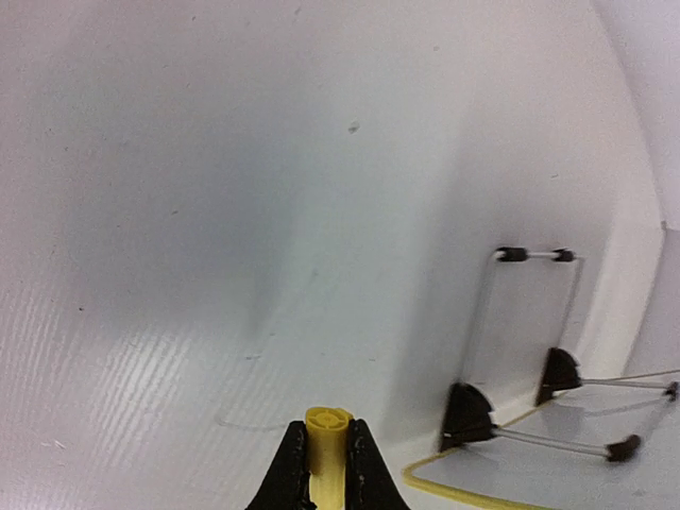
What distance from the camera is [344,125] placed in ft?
0.539

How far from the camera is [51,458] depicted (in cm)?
11.8

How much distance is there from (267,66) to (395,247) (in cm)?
11.1

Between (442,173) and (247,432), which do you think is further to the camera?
(442,173)

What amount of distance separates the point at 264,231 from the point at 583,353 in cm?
44.2

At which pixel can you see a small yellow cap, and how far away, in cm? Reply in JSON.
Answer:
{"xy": [327, 425], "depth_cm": 9.0}

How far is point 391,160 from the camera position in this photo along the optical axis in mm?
180

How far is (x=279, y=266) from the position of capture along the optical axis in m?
0.161

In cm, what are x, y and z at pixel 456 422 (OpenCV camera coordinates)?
(8.9, 12.4, 22.7)

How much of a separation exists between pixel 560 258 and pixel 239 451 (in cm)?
29.5

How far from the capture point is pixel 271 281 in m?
0.160

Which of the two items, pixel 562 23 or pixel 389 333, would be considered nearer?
pixel 389 333

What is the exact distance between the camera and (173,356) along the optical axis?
144 millimetres

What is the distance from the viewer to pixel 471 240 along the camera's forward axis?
219 mm

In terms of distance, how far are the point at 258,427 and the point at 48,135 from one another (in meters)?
0.167

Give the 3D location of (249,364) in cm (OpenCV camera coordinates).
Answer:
(-3.8, 5.5, 16.1)

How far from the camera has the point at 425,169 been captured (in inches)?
7.53

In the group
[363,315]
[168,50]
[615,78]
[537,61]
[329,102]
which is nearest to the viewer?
[168,50]
